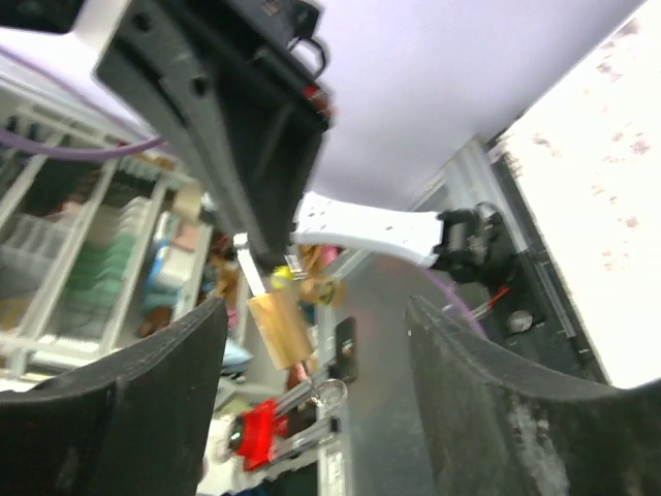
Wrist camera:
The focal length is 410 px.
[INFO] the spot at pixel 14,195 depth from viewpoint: 200.8cm.
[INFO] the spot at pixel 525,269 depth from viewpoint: 57.7cm.
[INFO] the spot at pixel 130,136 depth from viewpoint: 70.7cm.
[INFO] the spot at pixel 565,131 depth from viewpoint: 60.2cm.
